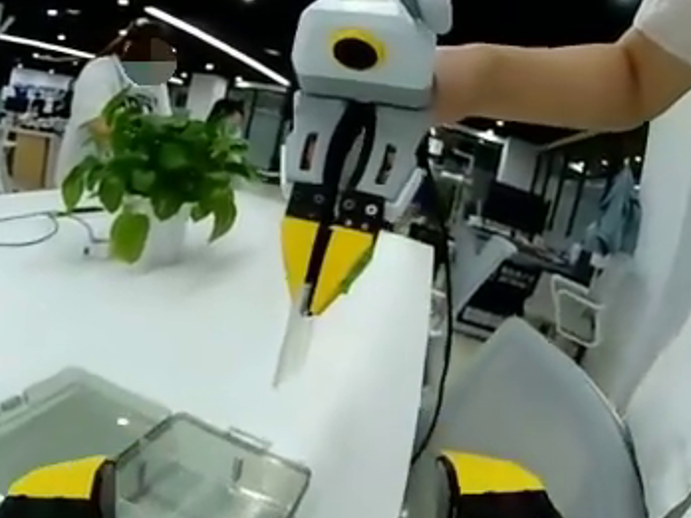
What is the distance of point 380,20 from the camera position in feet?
0.58

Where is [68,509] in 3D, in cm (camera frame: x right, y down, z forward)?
(-5.6, 5.3, 6.2)

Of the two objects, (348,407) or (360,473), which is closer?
(360,473)

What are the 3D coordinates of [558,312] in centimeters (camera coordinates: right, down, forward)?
(127.9, 29.6, 224.1)

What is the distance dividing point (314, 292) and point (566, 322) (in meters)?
2.48

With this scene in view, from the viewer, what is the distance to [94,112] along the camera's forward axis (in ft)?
4.10

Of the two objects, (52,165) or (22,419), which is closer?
(22,419)

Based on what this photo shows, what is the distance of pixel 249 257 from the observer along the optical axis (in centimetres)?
91.7

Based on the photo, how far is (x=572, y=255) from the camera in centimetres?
279.7

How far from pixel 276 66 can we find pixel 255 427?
18.057ft

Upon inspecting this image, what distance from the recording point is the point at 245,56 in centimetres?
496.0

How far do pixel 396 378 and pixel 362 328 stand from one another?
0.16 metres

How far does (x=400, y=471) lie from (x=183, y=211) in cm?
58.3

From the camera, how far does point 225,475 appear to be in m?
0.28

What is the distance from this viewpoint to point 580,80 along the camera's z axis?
287 mm

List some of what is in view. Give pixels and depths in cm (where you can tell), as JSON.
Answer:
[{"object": "divider", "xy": [290, 344]}, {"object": "box", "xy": [165, 501], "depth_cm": 24.3}]

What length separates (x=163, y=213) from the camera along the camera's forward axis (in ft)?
2.14

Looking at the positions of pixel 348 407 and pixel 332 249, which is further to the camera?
pixel 348 407
